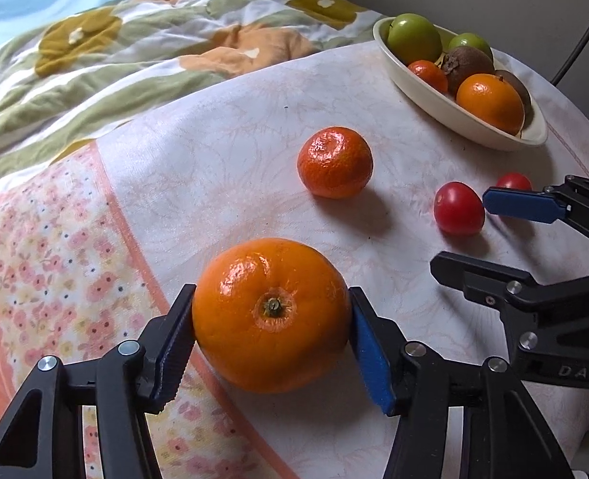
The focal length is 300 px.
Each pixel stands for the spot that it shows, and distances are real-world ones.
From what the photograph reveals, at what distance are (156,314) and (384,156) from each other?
0.160 m

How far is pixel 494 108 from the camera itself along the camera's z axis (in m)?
0.163

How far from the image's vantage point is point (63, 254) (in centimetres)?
12.2

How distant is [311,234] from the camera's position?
149mm

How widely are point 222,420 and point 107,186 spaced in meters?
0.138

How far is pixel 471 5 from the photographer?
1.756ft

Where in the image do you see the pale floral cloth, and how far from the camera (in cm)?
[226,153], 16.6 cm

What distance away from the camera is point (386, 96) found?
0.213 metres

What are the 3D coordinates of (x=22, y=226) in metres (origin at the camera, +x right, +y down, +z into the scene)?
(-0.166, -0.004, 0.123)

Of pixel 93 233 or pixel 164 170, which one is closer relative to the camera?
pixel 93 233

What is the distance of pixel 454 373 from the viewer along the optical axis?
0.233 feet

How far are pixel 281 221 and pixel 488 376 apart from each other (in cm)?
11.7

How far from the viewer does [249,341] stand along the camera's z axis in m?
0.080

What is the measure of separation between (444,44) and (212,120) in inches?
11.53

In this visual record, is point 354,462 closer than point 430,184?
Yes

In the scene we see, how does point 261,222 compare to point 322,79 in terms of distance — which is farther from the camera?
point 322,79

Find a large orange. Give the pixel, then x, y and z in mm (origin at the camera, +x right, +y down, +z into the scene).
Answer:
(269, 314), at (-7, 22, 83)

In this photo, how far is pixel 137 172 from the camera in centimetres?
15.1

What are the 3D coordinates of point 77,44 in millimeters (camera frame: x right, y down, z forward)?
(-515, -458, 445)
